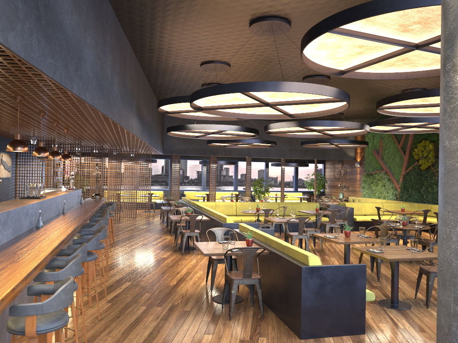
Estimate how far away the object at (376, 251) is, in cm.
558.5
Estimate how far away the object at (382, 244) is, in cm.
567.3
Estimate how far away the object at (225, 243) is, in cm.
550.7
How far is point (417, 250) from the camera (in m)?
5.702
